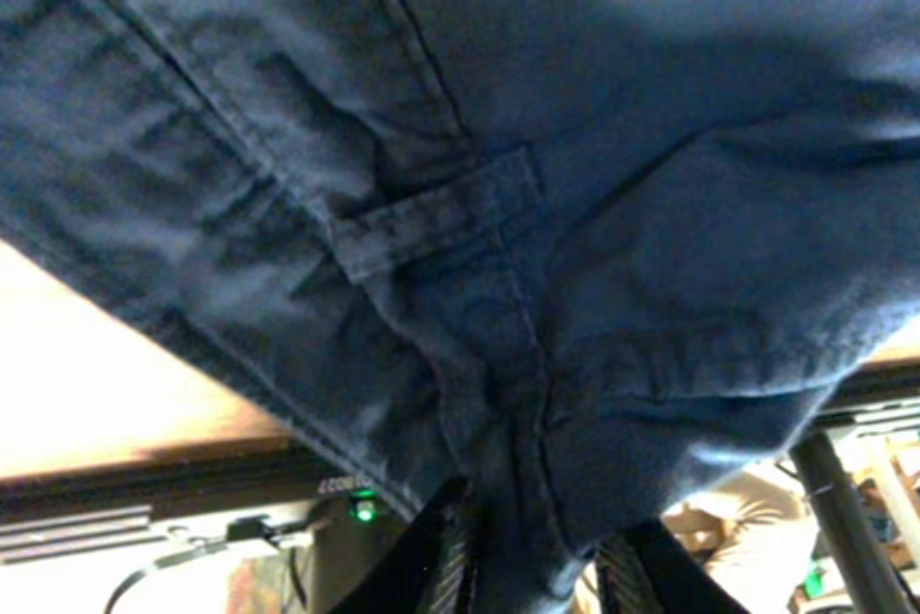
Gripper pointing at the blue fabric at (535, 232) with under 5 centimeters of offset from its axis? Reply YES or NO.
YES

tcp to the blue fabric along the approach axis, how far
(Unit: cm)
The blue fabric is 7.1 centimeters ahead.

